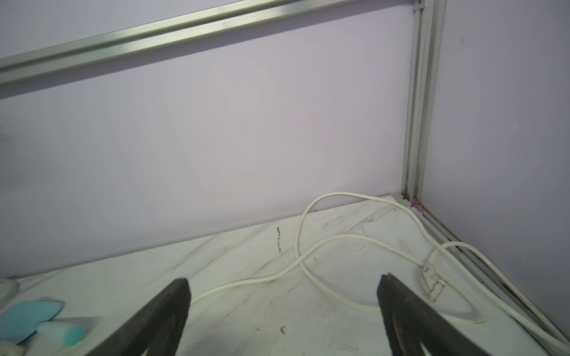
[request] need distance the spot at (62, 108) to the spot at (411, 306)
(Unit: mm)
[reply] The spot at (62, 108) and the spot at (411, 306) sit about 579 millimeters from each other.
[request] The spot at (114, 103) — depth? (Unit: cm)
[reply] The distance from the camera to the spot at (114, 103) is 38.5 centimeters.
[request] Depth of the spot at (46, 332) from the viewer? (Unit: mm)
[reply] From the lens, the spot at (46, 332) is about 330 millimeters away.
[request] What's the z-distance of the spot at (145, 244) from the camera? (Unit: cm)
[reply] From where the picture was taken, the spot at (145, 244) is about 52.1 centimeters away.
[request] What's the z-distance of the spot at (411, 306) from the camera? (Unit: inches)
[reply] Relative to the camera, the spot at (411, 306) sits at a depth of 2.7 inches.
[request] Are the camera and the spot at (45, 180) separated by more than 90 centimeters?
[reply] No.
